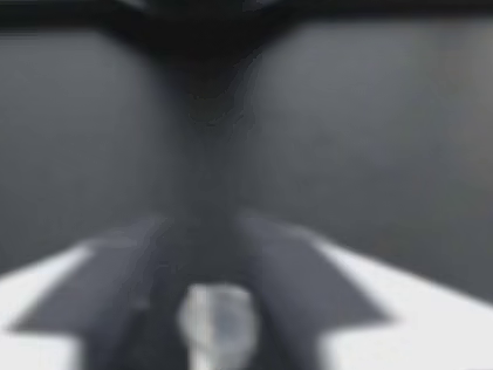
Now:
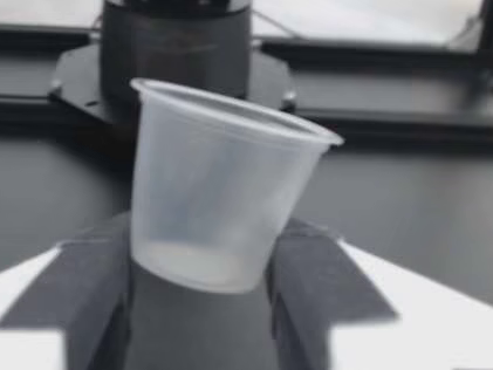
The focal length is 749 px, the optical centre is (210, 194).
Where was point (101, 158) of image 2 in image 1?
[146, 45]
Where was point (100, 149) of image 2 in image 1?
[144, 36]
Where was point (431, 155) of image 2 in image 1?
[429, 18]
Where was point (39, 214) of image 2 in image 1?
[102, 100]
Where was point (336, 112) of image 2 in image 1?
out of view
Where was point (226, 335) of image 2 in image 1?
[258, 187]
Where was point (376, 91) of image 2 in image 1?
out of view
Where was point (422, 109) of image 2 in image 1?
out of view
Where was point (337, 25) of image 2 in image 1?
out of view
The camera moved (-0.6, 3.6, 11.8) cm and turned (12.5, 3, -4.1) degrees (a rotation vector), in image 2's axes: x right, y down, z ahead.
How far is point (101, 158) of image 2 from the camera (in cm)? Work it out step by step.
Same point in image 1: (146, 45)
Lens distortion: small
Without the rotation = (146, 45) rotated by (-12.5, -3, 4.1) degrees = (113, 204)
Disparity in y = 204 - 158 = 46 px
Pixels from centre = 204 - 194 = 10 px
Depth = (focal length * move down - pixels from centre * move ahead) / disparity = (749 * 3.6 - 10 * 11.8) / 46 = (2696.4 - 118) / 46 = 2578.4 / 46 = 56.1 cm
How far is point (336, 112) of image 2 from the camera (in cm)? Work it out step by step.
Same point in image 1: out of view, so can't triangulate
Depth: about 62.7 cm
